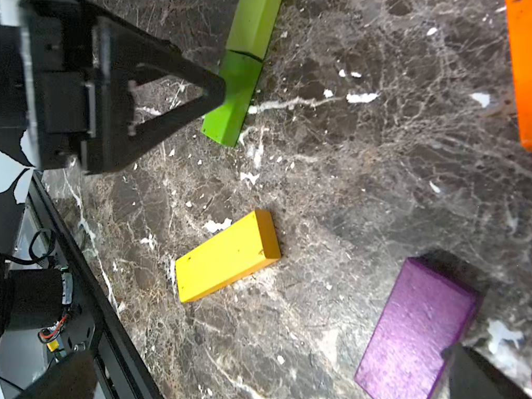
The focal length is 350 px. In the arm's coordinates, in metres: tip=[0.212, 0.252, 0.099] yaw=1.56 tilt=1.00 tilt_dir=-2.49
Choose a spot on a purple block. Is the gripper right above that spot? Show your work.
Purple block: at (431, 306)
Going straight down, the gripper lands at: (391, 332)
Gap right in the image ≈ 0.018 m
Gap up in the image ≈ 0.011 m
Image right, in the arm's axes = (cos(yaw), sin(yaw)) = (cos(1.56), sin(1.56)) = (0.011, 1.000)
Image up, in the arm's axes = (-sin(yaw), cos(yaw)) = (-1.000, 0.011)
Move = gap right × image right + gap up × image up = 0.018 × (0.011, 1.000) + 0.011 × (-1.000, 0.011) = (-0.011, 0.018) m
Goal = tip + move = (0.212, 0.252) + (-0.011, 0.018) = (0.201, 0.270) m
Distance to move = √((-0.011)² + 0.018²) = 0.021 m
Lined up (within 0.02 m)? 0.021 ≥ 0.02, so no
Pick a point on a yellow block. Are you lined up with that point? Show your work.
Yellow block: at (243, 250)
Going straight down, the gripper lands at: (391, 332)
Gap right in the image ≈ -0.090 m
Gap up in the image ≈ 0.034 m
Image right, in the arm's axes = (cos(yaw), sin(yaw)) = (cos(1.56), sin(1.56)) = (0.011, 1.000)
Image up, in the arm's axes = (-sin(yaw), cos(yaw)) = (-1.000, 0.011)
Move = gap right × image right + gap up × image up = -0.090 × (0.011, 1.000) + 0.034 × (-1.000, 0.011) = (-0.035, -0.090) m
Goal = tip + move = (0.212, 0.252) + (-0.035, -0.090) = (0.177, 0.162) m
Distance to move = √((-0.035)² + (-0.090)²) = 0.097 m
Lined up (within 0.02 m)? 0.097 ≥ 0.02, so no
